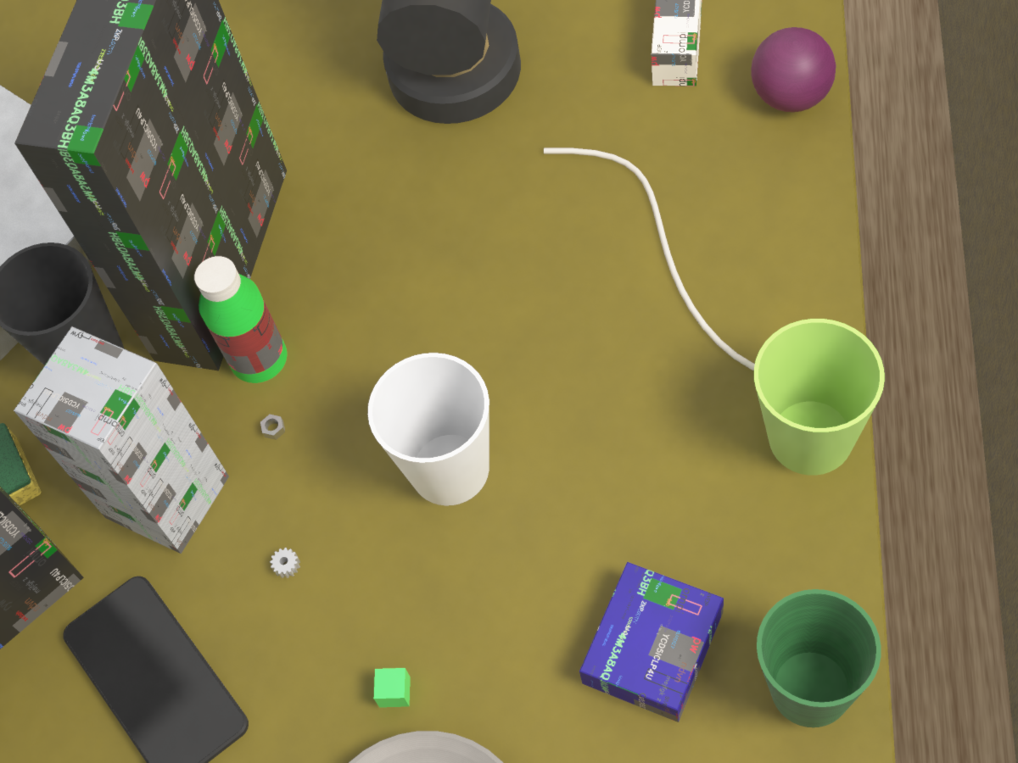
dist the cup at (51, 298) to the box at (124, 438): 23.8 centimetres
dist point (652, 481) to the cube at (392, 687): 24.0 centimetres
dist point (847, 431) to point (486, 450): 25.0 centimetres
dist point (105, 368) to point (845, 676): 53.3 centimetres
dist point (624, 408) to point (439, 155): 28.1 centimetres
